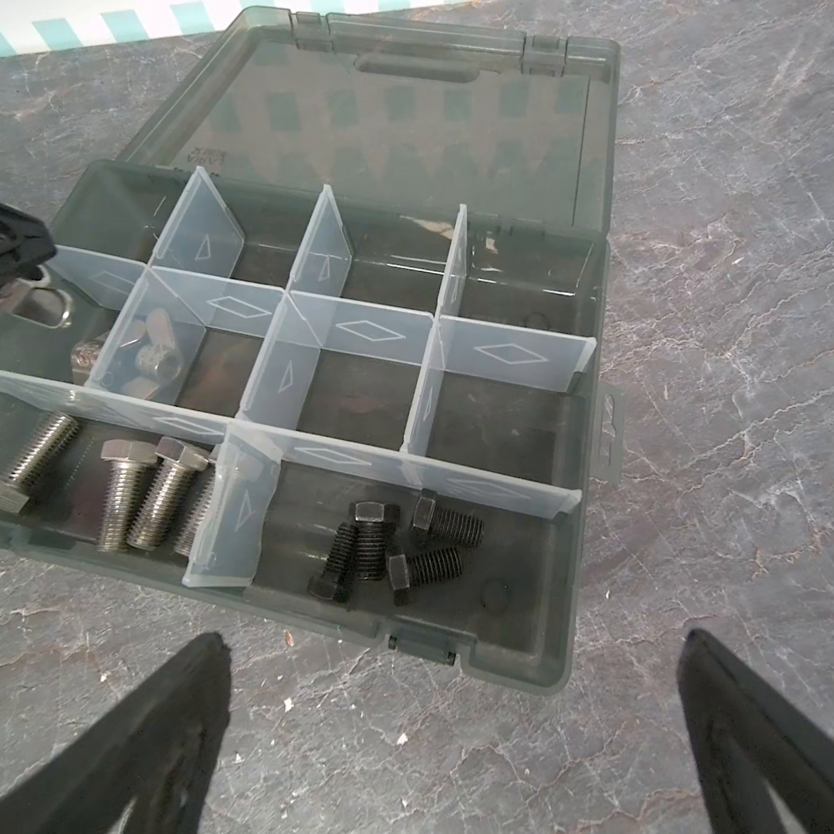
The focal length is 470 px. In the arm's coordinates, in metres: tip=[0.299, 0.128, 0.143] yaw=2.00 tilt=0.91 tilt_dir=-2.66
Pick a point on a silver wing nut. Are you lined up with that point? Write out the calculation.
Silver wing nut: at (39, 308)
Where the gripper would land if lowered straight down: (464, 652)
Gap right in the picture ≈ -0.213 m
Gap up in the picture ≈ 0.146 m
Picture right, in the arm's axes = (cos(yaw), sin(yaw)) = (cos(2.00), sin(2.00)) = (-0.416, 0.909)
Picture up, in the arm's axes = (-sin(yaw), cos(yaw)) = (-0.909, -0.416)
Move = gap right × picture right + gap up × picture up = -0.213 × (-0.416, 0.909) + 0.146 × (-0.909, -0.416) = (-0.044, -0.254) m
New position = tip + move = (0.299, 0.128) + (-0.044, -0.254) = (0.255, -0.126) m
Length of the move = √((-0.044)² + (-0.254)²) = 0.258 m
Lined up (within 0.02 m)? 0.258 ≥ 0.02, so no
